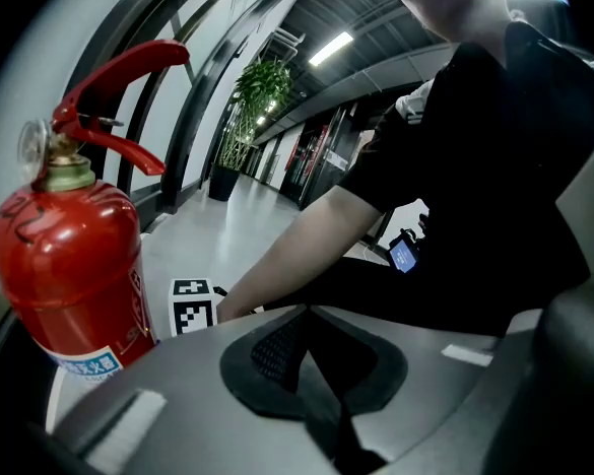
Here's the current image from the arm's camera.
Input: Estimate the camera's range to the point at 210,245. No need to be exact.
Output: 3 ft.
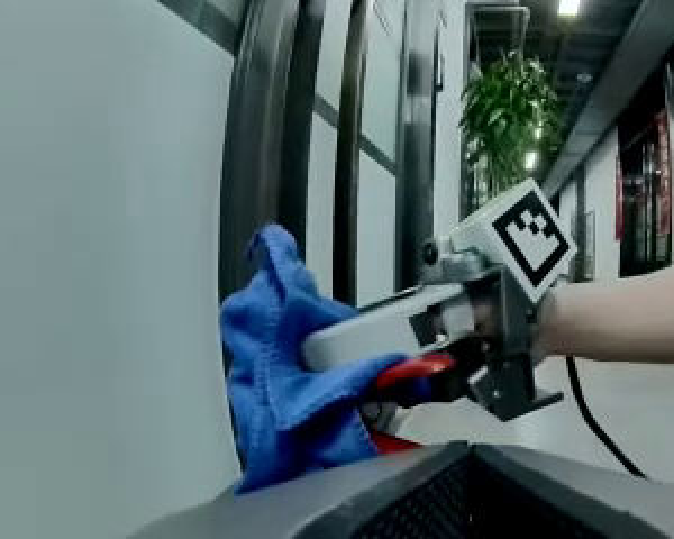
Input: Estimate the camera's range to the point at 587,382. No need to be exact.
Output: 4 ft.
